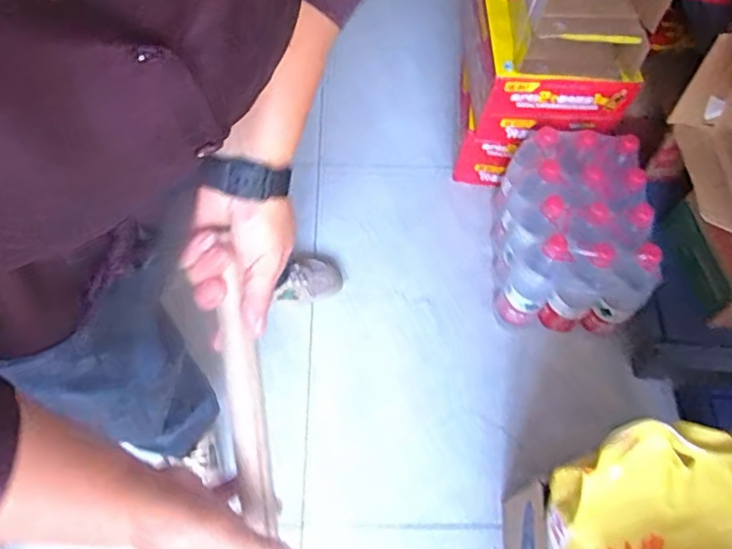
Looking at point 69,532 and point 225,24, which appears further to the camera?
point 69,532

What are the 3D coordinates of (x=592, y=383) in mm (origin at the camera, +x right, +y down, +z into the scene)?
(474, 216, 1304)

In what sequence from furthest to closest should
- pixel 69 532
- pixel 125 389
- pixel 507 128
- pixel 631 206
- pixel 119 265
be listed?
pixel 507 128, pixel 631 206, pixel 125 389, pixel 119 265, pixel 69 532

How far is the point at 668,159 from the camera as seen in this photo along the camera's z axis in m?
1.26

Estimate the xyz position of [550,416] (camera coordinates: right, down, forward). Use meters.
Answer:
(0.389, 0.288, 1.326)

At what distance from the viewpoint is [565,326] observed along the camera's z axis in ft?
3.99

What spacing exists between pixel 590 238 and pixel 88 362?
2.835 ft

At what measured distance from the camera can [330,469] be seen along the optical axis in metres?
1.17

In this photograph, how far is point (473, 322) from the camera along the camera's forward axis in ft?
4.32

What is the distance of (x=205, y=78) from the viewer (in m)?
0.25

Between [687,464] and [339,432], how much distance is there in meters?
0.64

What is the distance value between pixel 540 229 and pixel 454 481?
1.663 feet

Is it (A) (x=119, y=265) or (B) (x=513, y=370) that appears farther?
(B) (x=513, y=370)

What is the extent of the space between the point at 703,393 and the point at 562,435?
290 mm

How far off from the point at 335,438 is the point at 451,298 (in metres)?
0.39

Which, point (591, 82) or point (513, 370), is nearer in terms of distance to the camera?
point (591, 82)

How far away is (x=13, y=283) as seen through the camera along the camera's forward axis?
1.233ft

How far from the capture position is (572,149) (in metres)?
1.21

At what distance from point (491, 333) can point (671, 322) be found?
354mm

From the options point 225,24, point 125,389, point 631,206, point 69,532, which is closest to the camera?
point 225,24

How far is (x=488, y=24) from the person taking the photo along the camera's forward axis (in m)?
1.22

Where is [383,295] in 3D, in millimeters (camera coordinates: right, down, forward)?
(38, 37, 1339)

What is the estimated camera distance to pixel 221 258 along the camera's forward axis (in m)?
0.41
